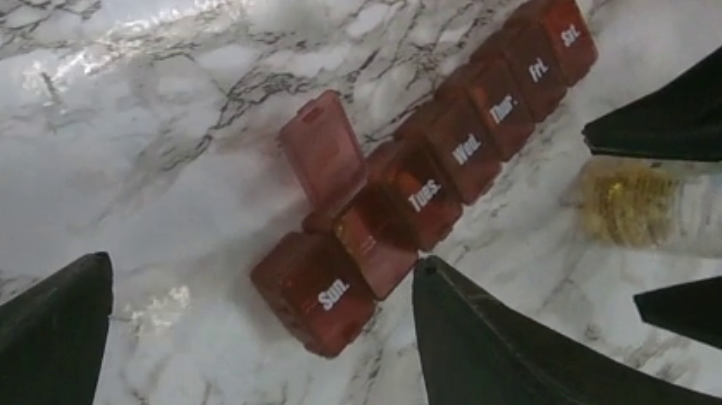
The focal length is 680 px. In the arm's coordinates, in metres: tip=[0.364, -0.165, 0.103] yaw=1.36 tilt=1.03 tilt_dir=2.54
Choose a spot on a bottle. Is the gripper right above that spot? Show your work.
Bottle: at (710, 211)
Going straight down, the gripper lands at: (130, 252)
Offset right in the picture ≈ 0.244 m
Offset up in the picture ≈ 0.013 m
Picture right, in the arm's axes = (cos(yaw), sin(yaw)) = (cos(1.36), sin(1.36)) = (0.209, 0.978)
Picture up, in the arm's axes = (-sin(yaw), cos(yaw)) = (-0.978, 0.209)
Move = offset right × picture right + offset up × picture up = 0.244 × (0.209, 0.978) + 0.013 × (-0.978, 0.209) = (0.038, 0.241) m
Goal = tip + move = (0.364, -0.165) + (0.038, 0.241) = (0.402, 0.076) m
Length of the move = √(0.038² + 0.241²) = 0.244 m
Lined up (within 0.02 m)? 0.244 ≥ 0.02, so no
